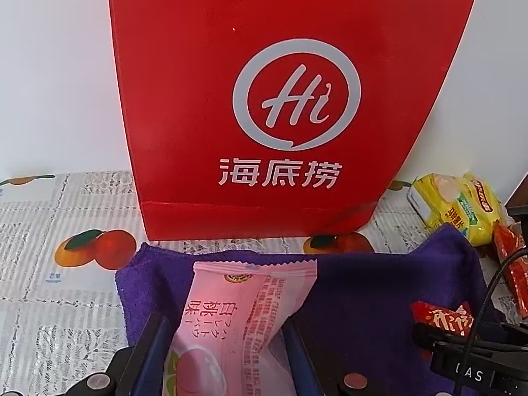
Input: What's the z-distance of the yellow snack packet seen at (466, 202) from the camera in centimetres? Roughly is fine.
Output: 29
